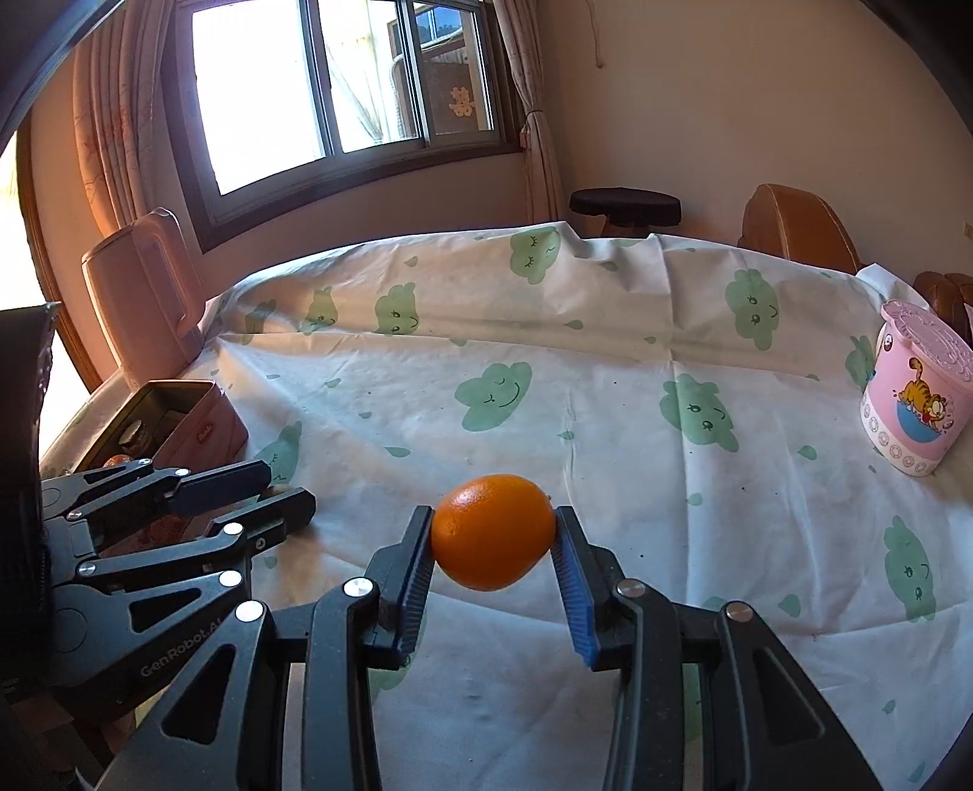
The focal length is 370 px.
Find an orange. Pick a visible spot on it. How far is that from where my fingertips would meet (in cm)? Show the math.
Where the fingertips would meet: pixel (493, 522), depth ≈ 12.9 cm
Orange: pixel (494, 526), depth ≈ 10.0 cm
Ahead = object depth − fingertip depth = 10.0 − 12.9 = -2.9 cm
Right of the fingertips ≈ 0.0 cm
Down from the fingertips ≈ -0.7 cm
Total distance = √(ahead² + right² + down²) = √((-2.9)² + 0.0² + (-0.7)²) = 3.0 cm
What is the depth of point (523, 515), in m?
0.10
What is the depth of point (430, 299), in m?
0.29
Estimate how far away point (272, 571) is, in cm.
14.9
